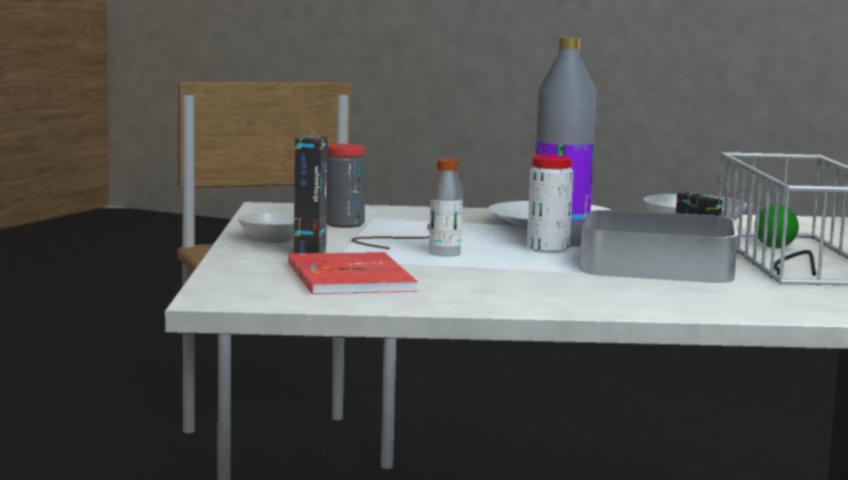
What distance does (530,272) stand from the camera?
1.955m

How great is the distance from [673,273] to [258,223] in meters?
0.644

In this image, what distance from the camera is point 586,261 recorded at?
6.413 feet

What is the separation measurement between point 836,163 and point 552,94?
1.477 ft

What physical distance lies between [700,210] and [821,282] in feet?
1.057

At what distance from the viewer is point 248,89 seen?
338.2 cm

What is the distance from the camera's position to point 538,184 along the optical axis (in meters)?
2.079

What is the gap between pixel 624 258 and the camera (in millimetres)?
1934

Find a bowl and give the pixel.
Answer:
(269,226)

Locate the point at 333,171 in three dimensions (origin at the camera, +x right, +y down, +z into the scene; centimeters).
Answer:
(-14.3, -10.8, 224.4)

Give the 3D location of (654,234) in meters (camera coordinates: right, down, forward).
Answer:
(0.311, -0.007, 1.921)

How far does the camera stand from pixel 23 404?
365.7 centimetres

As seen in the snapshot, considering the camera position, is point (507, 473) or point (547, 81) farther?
point (507, 473)

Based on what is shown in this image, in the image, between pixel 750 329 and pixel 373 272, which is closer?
pixel 750 329

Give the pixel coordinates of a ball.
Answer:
(791,226)

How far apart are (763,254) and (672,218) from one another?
6.12 inches

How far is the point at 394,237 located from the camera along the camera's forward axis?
2176 mm

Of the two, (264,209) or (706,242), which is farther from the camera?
(264,209)

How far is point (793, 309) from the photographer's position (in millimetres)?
1774
